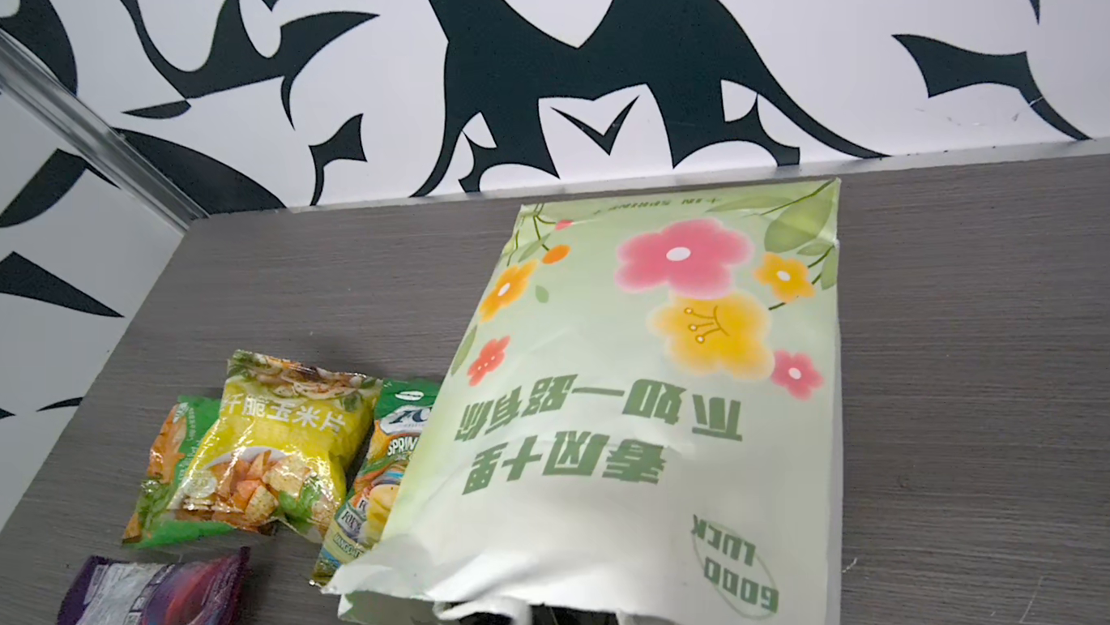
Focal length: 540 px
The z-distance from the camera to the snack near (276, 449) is 16.0 inches.
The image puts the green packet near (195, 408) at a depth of 19.3 inches.
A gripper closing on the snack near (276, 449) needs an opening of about 3.9 inches.
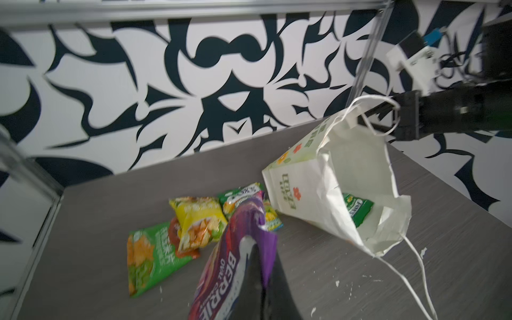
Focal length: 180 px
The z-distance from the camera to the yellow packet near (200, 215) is 16.3 inches.
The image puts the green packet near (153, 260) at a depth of 14.9 inches.
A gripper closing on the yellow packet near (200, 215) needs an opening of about 3.9 inches.
